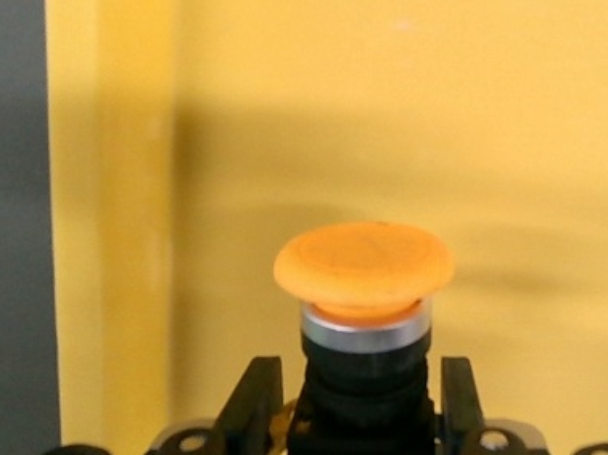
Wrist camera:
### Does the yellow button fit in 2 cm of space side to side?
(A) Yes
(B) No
(B) No

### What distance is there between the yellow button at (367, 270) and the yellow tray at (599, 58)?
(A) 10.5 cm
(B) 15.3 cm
(A) 10.5 cm

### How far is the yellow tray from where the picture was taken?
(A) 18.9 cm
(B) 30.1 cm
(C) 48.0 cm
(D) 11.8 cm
(A) 18.9 cm

